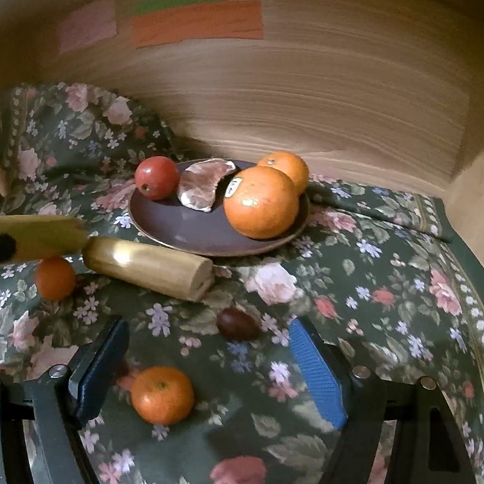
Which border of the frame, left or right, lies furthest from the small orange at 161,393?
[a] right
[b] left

[a] right

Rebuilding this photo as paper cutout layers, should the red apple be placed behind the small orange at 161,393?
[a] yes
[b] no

[a] yes

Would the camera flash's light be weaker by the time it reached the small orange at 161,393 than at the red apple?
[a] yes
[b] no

[b] no

